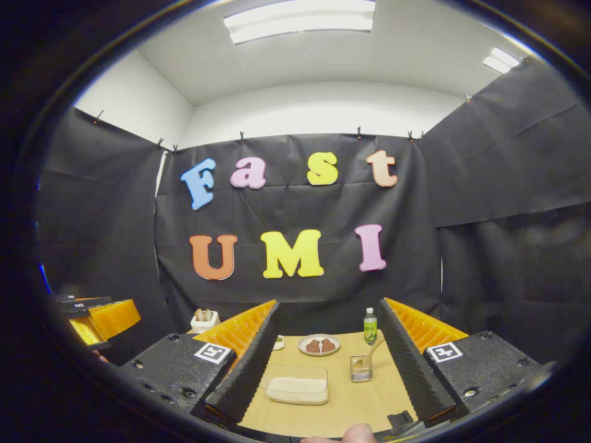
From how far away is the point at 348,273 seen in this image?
1.104 m

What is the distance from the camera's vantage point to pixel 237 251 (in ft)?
3.836

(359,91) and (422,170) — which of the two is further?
(359,91)

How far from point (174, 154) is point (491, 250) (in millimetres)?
2152

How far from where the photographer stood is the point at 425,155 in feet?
3.776

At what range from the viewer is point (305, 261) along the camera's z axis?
115.2 centimetres

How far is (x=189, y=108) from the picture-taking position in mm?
1786

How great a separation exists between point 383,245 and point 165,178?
1599mm

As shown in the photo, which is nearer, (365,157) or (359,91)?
(365,157)

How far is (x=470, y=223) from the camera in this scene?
761 mm

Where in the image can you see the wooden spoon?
[372,349]

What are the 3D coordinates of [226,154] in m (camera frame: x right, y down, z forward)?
(-0.508, -0.541, 1.295)

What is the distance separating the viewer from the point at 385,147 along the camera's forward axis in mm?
1273

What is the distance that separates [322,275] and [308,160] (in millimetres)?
849

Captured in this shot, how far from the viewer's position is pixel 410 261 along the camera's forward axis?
105.4 cm

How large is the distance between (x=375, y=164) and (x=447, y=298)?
3.730 ft

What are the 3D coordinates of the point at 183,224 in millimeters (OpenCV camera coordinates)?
(-755, 21, 1172)

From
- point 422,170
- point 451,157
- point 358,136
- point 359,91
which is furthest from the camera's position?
point 359,91
